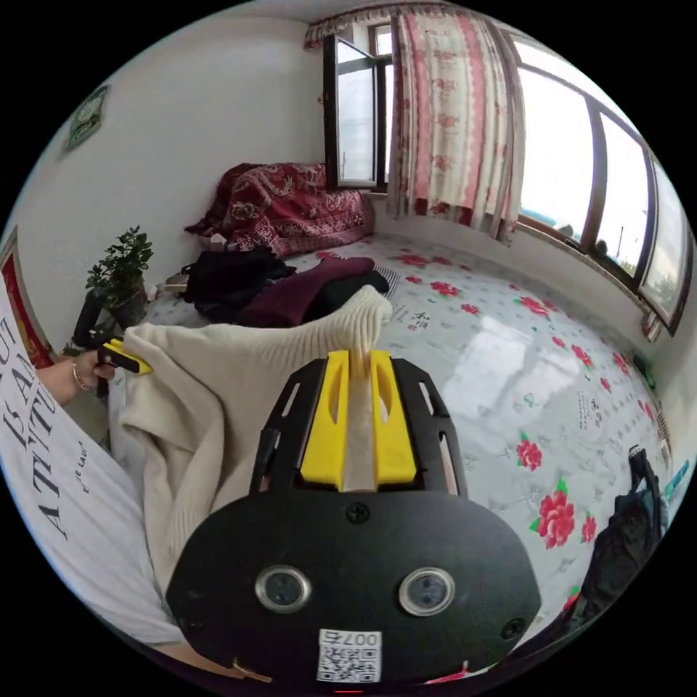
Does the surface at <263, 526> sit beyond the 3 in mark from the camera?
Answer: no
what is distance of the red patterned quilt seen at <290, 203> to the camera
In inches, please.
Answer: 38.3
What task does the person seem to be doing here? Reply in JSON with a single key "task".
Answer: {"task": "handling or folding a garment on the bed"}
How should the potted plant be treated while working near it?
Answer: Avoid bumping it or its leaves
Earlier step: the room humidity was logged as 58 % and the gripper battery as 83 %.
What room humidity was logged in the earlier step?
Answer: 58 %
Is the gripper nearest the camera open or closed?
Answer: Closed, or nearly so
